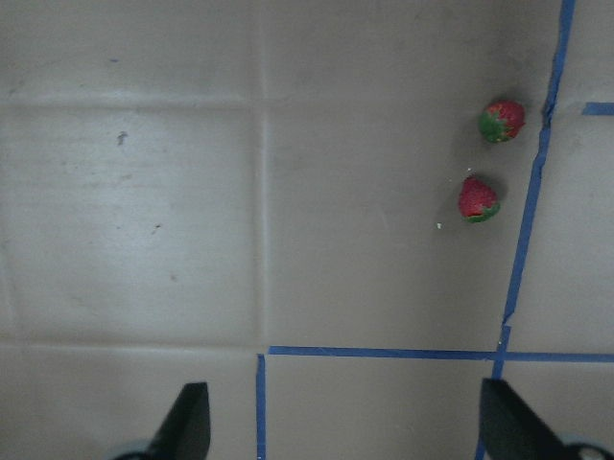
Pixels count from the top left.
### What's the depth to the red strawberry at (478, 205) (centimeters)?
36.1

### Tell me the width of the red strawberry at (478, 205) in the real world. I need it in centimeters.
3.2

